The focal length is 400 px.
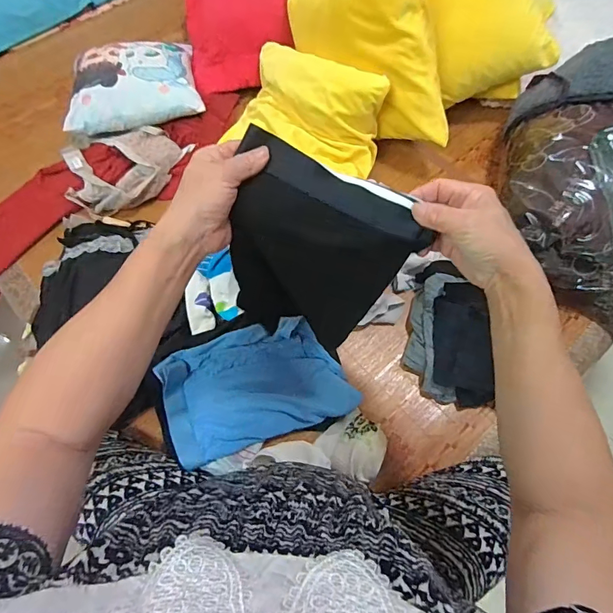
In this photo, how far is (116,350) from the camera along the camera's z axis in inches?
13.63

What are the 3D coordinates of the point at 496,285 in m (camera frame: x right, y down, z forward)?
(0.178, -0.019, 0.378)

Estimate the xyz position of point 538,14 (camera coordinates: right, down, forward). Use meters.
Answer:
(0.447, -0.562, 0.786)

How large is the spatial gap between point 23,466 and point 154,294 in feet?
0.523

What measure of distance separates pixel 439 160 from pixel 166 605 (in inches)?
36.78

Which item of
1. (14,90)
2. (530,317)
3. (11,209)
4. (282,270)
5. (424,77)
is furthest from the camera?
(14,90)

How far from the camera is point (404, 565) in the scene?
296 millimetres

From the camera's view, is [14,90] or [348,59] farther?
[14,90]

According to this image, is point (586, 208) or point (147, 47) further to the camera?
point (147, 47)

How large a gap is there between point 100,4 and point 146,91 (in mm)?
513

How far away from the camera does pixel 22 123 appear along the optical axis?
1.014m

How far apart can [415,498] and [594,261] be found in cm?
49.4

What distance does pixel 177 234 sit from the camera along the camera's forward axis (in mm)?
354

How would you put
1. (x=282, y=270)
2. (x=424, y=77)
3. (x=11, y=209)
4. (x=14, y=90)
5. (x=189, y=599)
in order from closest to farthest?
(x=189, y=599), (x=282, y=270), (x=424, y=77), (x=11, y=209), (x=14, y=90)

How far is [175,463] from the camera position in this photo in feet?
2.059

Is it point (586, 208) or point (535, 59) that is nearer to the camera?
point (586, 208)

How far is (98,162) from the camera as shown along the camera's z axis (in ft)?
2.929

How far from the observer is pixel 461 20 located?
828 mm

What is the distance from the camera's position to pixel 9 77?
1.067m

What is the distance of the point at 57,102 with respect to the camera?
105.8 centimetres

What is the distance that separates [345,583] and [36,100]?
1286mm

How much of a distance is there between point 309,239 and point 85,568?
346 millimetres

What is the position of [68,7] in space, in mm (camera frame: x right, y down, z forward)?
(-663, -832, 1139)
